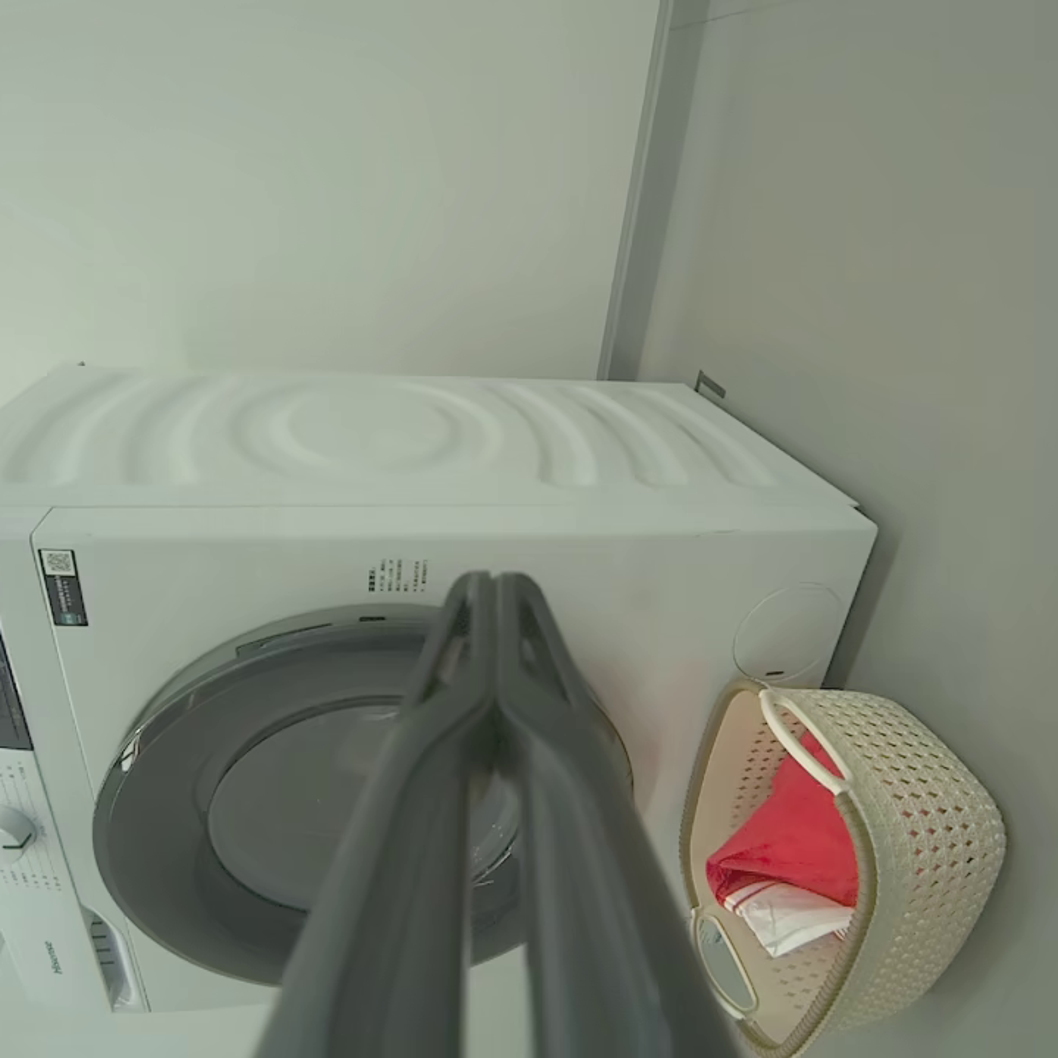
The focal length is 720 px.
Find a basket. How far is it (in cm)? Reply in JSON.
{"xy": [917, 805], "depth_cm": 47.6}
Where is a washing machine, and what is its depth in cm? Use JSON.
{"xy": [172, 556], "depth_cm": 52.0}
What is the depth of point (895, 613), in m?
0.623
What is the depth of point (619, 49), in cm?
88.0
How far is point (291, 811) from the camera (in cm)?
67.4
